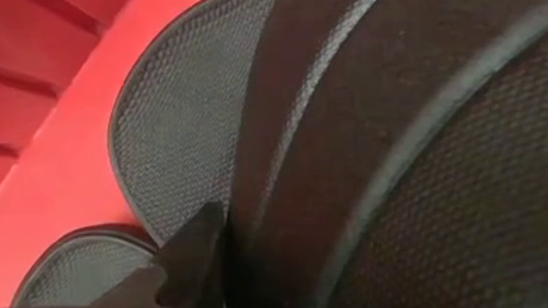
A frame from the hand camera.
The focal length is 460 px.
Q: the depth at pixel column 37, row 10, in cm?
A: approximately 14.5 centimetres
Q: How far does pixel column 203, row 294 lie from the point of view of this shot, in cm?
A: approximately 6.5 centimetres
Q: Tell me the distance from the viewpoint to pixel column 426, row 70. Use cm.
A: approximately 7.0 centimetres
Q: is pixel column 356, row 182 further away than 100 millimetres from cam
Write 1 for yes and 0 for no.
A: 0
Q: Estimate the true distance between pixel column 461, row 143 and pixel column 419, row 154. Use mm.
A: approximately 5 millimetres
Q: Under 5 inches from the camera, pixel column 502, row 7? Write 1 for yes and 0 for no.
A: 1
